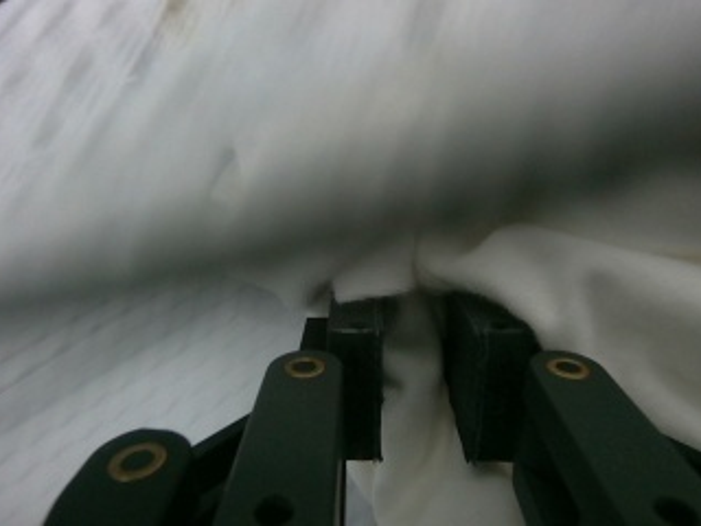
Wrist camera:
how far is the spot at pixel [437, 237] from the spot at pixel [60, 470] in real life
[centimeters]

9.8 cm.

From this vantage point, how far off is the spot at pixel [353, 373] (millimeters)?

76 mm.

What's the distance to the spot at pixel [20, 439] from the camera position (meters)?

0.111 m.

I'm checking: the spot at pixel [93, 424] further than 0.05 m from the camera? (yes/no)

Yes.

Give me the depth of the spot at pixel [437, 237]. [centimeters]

9.8 cm.

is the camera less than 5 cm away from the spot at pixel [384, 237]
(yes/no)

No.

